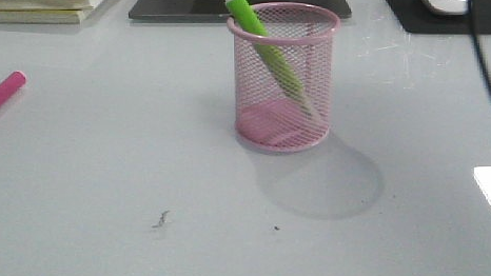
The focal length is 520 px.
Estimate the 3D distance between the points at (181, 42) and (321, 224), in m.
0.347
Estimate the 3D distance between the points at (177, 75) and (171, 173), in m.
0.174
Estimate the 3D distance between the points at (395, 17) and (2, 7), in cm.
52.9
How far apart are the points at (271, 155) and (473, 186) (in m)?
0.151
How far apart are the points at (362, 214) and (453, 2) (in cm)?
43.5
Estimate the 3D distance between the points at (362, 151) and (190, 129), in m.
0.148
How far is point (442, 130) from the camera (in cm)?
44.3
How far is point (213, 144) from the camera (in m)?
0.429
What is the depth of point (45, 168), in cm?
39.8
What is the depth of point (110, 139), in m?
0.435
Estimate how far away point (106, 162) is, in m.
0.405
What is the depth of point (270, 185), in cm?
37.7
